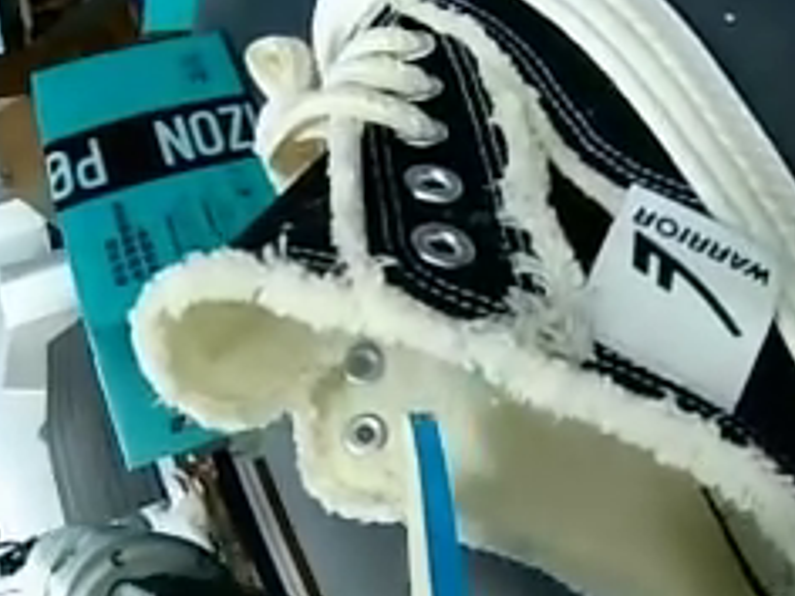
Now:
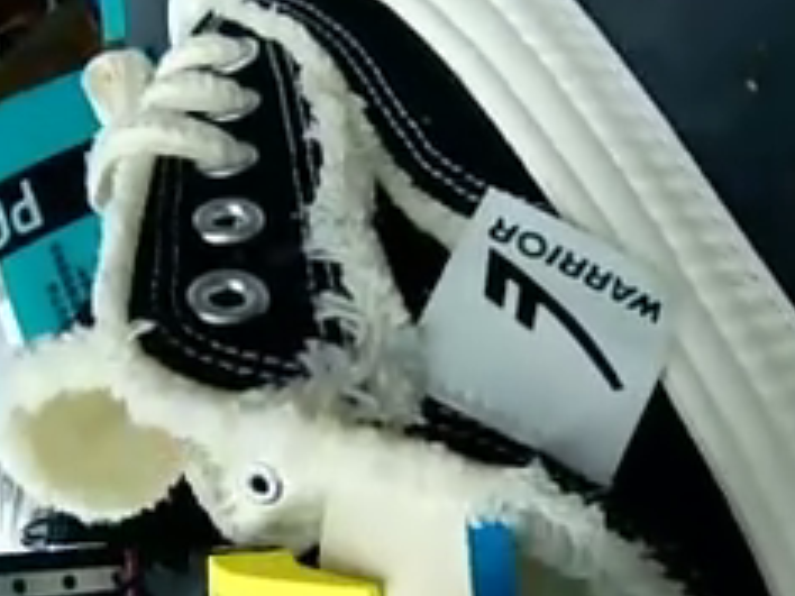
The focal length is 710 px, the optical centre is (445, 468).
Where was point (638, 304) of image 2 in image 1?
[751, 272]
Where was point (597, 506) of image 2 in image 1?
[723, 425]
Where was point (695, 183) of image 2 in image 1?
[793, 190]
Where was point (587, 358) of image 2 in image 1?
[713, 313]
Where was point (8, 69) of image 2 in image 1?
[43, 47]
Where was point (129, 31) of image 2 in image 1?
[197, 23]
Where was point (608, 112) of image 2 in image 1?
[730, 123]
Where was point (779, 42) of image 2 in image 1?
out of view
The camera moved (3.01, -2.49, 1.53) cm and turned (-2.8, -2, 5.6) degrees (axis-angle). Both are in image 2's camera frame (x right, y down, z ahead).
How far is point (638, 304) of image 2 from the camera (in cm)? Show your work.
In image 1: (751, 272)
Lens distortion: too large to triangulate
Depth by eye: about 10.1 cm
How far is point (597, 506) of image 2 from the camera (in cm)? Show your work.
In image 1: (723, 425)
Lens distortion: too large to triangulate
Depth by eye: about 9.5 cm
